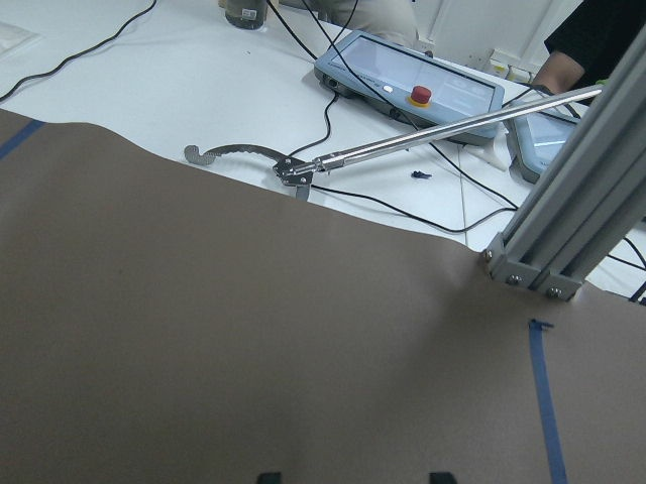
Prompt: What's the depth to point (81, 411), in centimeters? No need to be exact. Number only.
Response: 23

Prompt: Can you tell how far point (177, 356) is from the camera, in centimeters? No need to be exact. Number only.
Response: 26

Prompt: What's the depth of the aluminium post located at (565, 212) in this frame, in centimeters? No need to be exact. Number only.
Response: 31

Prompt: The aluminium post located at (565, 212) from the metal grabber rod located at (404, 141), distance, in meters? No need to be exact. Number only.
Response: 0.34

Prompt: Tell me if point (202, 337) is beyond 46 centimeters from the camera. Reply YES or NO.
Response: NO

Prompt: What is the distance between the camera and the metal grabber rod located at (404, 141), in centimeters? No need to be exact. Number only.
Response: 62

